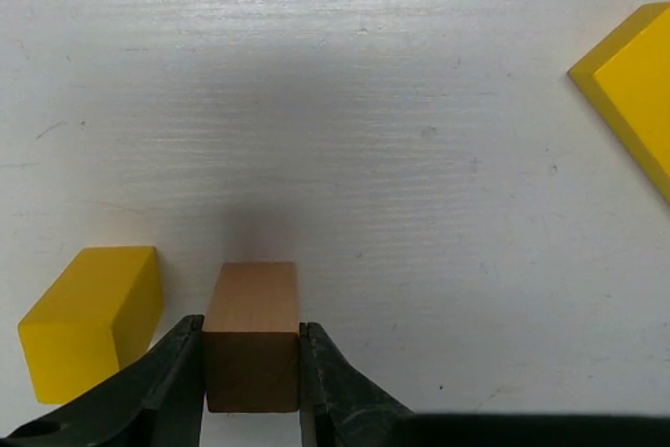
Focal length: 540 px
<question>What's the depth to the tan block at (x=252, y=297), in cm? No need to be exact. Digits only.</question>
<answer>15</answer>
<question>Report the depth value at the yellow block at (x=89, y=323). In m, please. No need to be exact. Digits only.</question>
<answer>0.13</answer>
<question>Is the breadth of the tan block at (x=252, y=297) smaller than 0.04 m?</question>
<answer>yes</answer>
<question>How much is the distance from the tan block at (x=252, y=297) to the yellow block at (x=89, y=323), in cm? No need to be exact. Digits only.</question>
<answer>4</answer>
